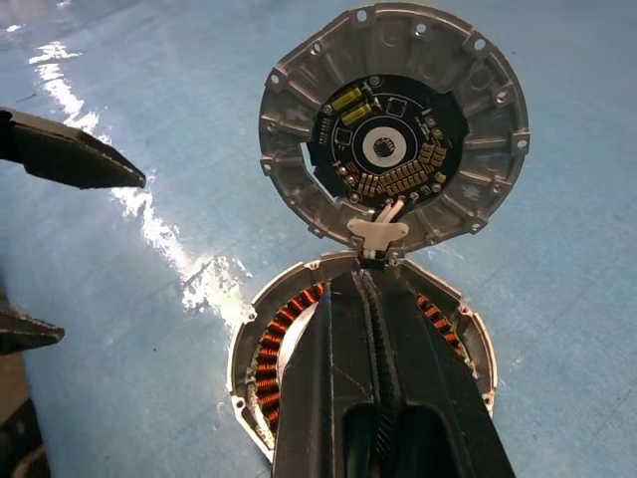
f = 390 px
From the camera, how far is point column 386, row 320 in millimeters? 75 millimeters
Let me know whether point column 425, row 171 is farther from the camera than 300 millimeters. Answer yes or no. No
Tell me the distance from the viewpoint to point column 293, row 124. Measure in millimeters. 145 millimeters
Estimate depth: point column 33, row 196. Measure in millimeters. 277 millimeters
